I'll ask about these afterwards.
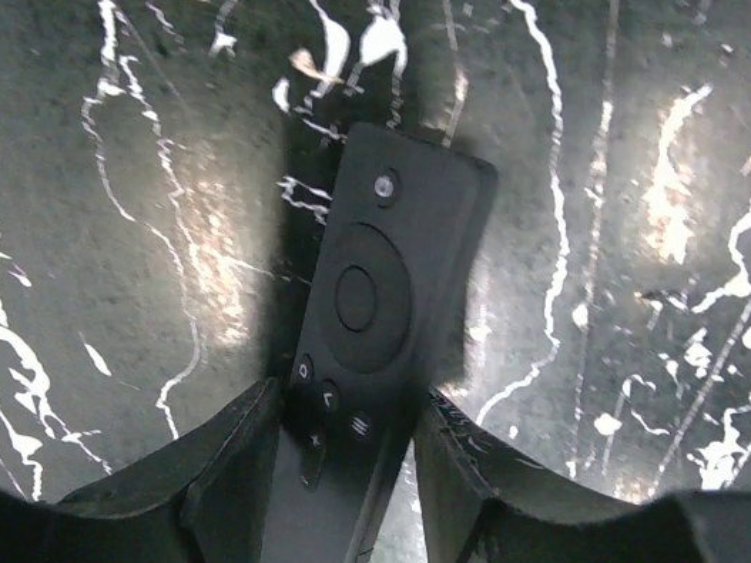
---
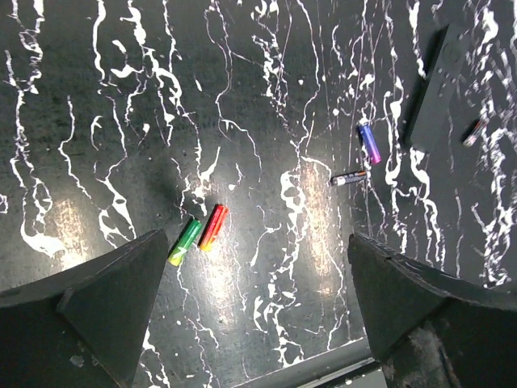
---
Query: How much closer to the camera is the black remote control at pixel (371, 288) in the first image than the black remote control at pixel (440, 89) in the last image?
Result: 242 millimeters
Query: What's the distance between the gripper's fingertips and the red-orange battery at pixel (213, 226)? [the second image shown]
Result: 140 millimeters
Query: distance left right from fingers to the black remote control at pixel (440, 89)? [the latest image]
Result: 210 millimeters right
